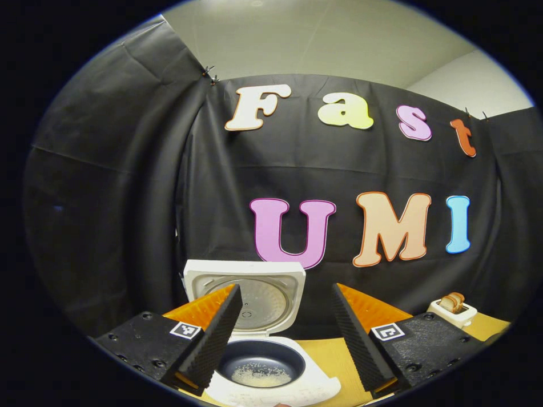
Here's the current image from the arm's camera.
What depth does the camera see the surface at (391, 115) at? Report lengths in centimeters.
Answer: 56.4 centimeters
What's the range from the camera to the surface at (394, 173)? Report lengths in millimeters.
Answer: 540 millimeters
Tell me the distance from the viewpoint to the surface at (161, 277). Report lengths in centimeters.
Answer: 49.5 centimeters
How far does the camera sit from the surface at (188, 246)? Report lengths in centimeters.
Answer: 59.7 centimeters
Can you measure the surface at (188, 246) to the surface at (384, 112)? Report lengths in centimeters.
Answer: 98.5 centimeters
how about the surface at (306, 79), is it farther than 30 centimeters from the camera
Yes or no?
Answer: Yes
